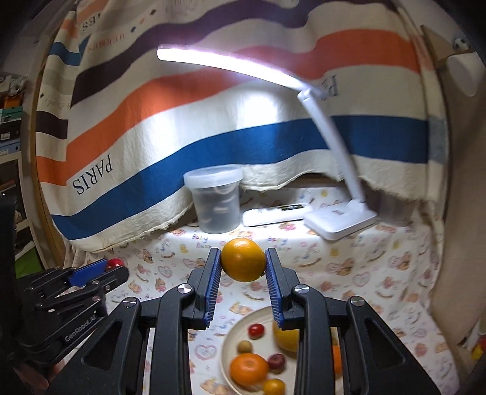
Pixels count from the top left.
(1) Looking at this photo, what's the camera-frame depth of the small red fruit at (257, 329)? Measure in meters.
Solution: 0.247 m, roughly.
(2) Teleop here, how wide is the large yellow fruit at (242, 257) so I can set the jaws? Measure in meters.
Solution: About 0.027 m, judging by the image.
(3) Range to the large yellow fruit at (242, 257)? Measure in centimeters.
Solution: About 10.6 cm.
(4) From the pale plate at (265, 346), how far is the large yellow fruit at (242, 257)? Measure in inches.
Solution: I'd say 8.9 in.
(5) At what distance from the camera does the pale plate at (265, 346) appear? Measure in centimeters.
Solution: It's roughly 22.7 cm from the lens.
